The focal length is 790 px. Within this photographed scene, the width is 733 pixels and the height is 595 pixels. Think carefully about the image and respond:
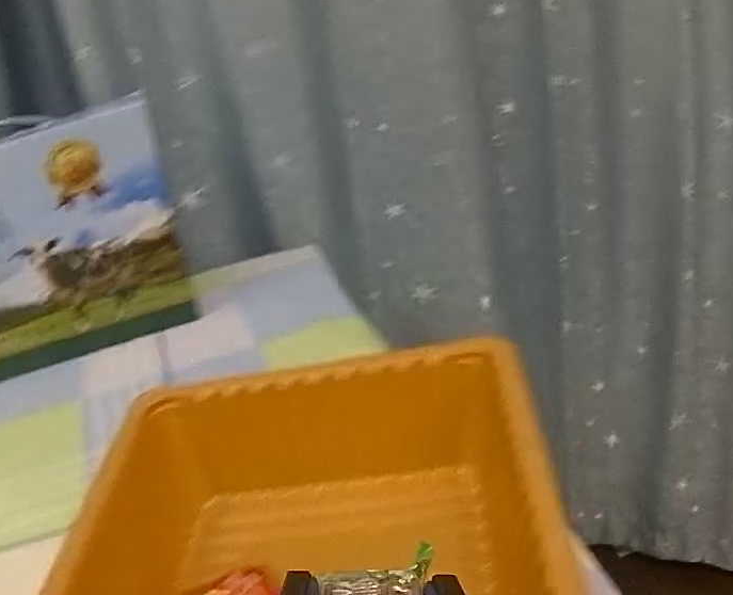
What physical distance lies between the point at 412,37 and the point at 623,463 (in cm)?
77.3

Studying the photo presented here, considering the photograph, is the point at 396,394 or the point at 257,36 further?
the point at 257,36

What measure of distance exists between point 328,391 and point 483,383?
84 mm

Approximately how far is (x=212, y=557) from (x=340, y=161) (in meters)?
0.601

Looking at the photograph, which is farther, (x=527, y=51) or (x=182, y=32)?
(x=527, y=51)

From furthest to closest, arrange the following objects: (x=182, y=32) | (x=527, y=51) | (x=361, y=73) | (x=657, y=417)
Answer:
1. (x=657, y=417)
2. (x=527, y=51)
3. (x=361, y=73)
4. (x=182, y=32)

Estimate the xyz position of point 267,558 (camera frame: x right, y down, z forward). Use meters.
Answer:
(-0.051, 0.133, 0.392)

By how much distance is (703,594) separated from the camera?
4.018ft

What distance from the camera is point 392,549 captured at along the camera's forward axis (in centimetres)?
38.4

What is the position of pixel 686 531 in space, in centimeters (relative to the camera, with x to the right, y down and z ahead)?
(55.0, 38.9, 124.8)

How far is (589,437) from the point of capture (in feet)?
4.067

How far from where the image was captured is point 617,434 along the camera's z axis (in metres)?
1.232

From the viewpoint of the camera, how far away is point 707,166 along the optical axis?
40.10 inches

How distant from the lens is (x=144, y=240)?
26.52 inches

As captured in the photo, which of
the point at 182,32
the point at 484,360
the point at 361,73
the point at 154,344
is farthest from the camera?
the point at 361,73

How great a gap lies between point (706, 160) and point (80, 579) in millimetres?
970

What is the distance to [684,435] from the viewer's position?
46.65 inches

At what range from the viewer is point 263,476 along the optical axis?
1.450ft

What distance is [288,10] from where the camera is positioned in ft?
2.738

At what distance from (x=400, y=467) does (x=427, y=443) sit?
21mm

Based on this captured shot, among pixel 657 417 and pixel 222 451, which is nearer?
pixel 222 451

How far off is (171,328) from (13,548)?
0.975 ft

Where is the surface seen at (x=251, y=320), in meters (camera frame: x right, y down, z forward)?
(-0.099, 0.019, 0.685)
